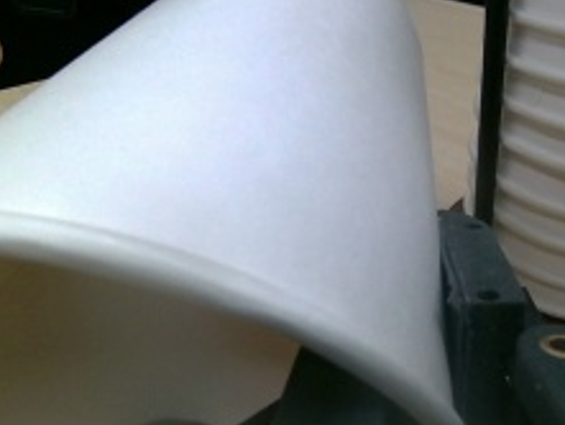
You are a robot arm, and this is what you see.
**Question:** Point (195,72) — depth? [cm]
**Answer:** Somewhere near 8.2cm.

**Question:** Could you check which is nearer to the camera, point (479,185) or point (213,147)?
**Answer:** Point (213,147) sits closer.

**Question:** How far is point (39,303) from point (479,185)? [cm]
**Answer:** Somewhere around 12.9cm.

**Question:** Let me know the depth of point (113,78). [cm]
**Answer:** Point (113,78) sits about 8.2cm away.

